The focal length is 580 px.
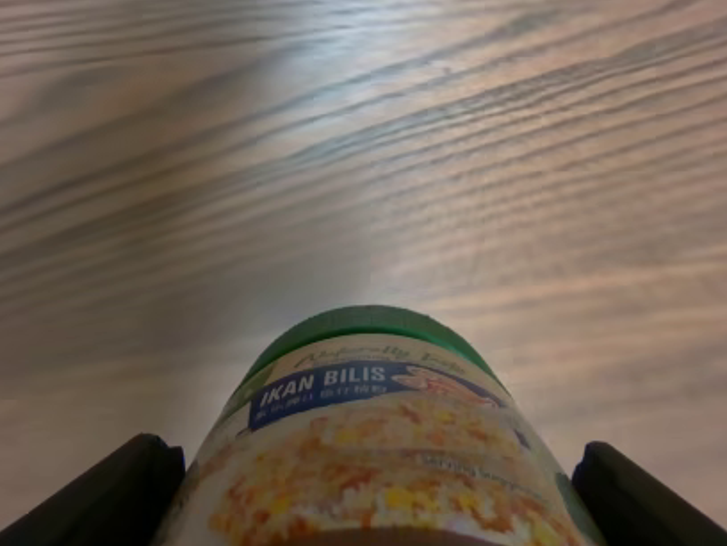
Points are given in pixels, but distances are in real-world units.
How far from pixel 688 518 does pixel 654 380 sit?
0.27m

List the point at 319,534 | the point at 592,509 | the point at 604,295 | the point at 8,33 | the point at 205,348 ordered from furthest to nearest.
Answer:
1. the point at 604,295
2. the point at 205,348
3. the point at 8,33
4. the point at 592,509
5. the point at 319,534

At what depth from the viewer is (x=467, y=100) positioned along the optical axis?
0.24m

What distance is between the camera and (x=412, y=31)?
0.762 ft

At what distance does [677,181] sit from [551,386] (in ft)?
0.39

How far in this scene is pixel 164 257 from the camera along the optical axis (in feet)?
0.80

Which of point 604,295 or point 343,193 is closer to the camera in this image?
point 343,193

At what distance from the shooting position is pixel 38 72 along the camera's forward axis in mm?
215

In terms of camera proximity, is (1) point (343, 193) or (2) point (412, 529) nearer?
(2) point (412, 529)

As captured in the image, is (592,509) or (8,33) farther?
(8,33)

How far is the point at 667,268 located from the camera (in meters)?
0.29

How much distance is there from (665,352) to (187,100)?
0.27 metres

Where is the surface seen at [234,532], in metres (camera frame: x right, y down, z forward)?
(-0.014, 0.028, 0.064)

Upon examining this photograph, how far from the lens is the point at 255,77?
8.98 inches

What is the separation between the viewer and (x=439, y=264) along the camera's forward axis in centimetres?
26.7

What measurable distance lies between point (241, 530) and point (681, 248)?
28.4 cm

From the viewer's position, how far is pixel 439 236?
262mm

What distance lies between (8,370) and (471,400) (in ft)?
0.77

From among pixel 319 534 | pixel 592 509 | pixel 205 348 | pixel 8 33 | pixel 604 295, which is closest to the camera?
pixel 319 534

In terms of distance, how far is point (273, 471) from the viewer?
2.73 inches

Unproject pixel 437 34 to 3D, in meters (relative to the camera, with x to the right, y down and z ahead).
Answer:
(0.030, -0.097, 0.234)

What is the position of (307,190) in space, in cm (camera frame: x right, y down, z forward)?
(-2.4, -3.5, 24.6)

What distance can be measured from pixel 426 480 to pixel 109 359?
0.734ft
